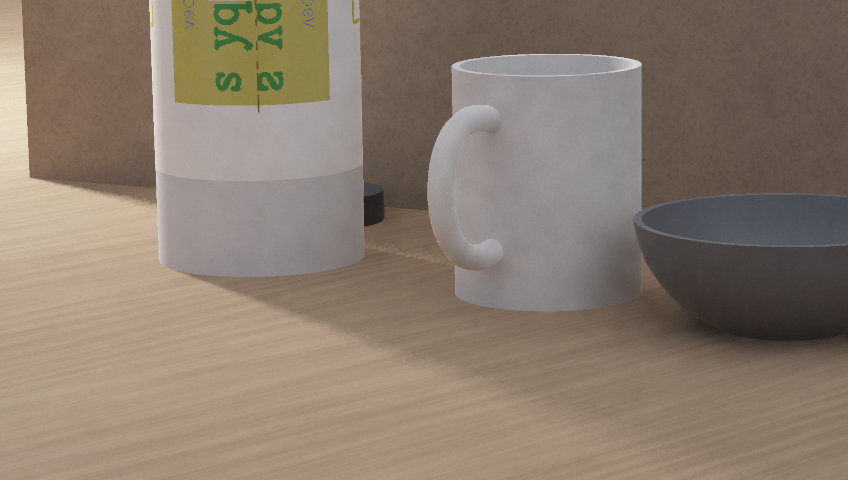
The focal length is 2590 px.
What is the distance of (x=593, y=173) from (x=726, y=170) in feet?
0.542

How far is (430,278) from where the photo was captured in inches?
41.67

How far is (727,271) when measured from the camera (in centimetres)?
90.9

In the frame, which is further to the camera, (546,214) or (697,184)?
(697,184)

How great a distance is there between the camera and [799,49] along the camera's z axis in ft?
3.642

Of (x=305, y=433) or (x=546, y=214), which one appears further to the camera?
(x=546, y=214)

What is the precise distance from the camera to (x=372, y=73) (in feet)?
3.997

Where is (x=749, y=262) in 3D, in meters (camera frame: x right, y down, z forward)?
(0.113, 0.008, 0.904)

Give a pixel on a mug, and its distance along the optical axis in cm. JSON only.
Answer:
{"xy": [541, 181], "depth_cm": 98.3}

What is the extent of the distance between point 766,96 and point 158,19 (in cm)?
26.4

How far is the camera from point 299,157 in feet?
3.486

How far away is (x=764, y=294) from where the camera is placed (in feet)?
2.984

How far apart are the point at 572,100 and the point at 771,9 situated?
0.560 ft

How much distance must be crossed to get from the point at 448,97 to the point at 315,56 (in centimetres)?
15.2

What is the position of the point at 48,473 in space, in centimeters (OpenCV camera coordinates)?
(-11.3, 7.0, 77.9)

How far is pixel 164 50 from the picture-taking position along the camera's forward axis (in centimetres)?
106.9

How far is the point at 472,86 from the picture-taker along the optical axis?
991 millimetres
